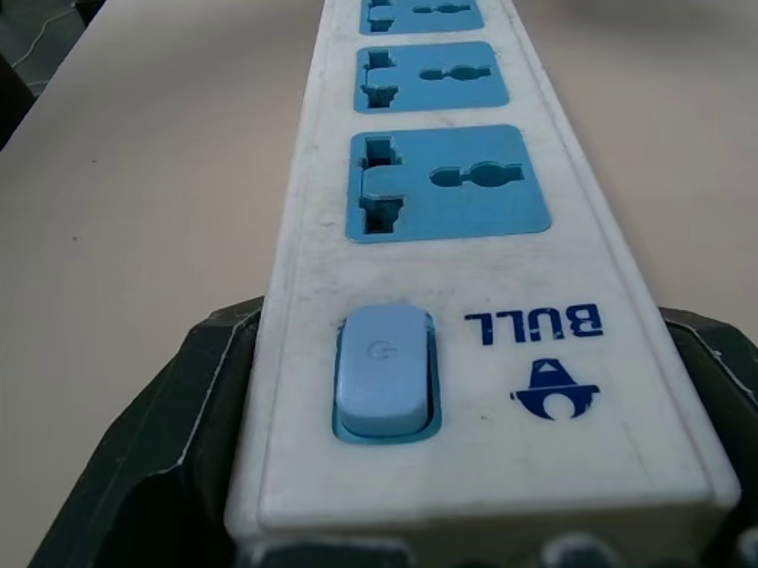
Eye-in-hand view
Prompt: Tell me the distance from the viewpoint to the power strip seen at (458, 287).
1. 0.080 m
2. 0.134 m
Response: 1.

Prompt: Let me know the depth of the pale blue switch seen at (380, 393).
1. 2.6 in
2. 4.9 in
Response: 1.

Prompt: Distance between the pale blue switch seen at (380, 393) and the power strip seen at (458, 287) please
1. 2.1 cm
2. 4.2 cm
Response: 1.

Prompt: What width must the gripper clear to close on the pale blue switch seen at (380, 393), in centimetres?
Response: 1.0 cm.

